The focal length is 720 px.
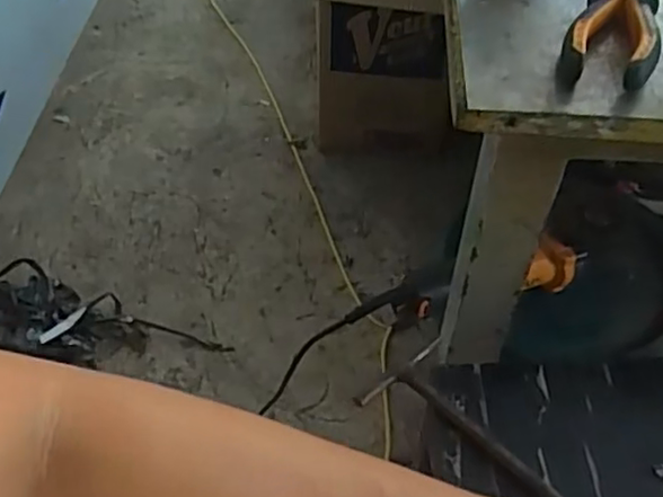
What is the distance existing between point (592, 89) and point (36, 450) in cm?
35.6

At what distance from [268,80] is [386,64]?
38.5 centimetres

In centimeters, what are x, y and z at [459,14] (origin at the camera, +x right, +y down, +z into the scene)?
(8.8, -16.1, 49.3)

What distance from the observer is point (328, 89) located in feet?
4.582

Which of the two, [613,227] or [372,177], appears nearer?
[613,227]

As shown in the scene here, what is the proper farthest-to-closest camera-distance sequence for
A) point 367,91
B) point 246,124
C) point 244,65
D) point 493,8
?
point 244,65 → point 246,124 → point 367,91 → point 493,8

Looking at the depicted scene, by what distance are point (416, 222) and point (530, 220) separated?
0.812 metres

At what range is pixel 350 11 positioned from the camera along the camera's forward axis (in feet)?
4.016

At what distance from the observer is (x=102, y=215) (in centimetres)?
138.8

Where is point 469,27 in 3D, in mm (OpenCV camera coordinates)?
(93, -150, 489)

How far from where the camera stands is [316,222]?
1390 mm

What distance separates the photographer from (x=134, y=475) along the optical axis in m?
0.288

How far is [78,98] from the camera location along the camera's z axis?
1609 mm

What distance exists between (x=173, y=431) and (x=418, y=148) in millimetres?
1197

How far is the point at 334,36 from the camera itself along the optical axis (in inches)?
50.70

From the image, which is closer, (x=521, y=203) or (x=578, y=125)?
(x=578, y=125)

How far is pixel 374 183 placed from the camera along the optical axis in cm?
142.9

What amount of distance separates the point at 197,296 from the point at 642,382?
0.898 m

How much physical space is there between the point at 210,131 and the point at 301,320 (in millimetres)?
509

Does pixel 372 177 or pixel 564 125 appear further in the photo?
pixel 372 177

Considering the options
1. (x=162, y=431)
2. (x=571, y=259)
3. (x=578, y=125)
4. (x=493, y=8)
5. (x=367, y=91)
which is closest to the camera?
(x=162, y=431)

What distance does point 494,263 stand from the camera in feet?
1.954

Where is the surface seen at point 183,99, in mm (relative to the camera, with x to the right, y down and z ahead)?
(-336, -338, 1612)
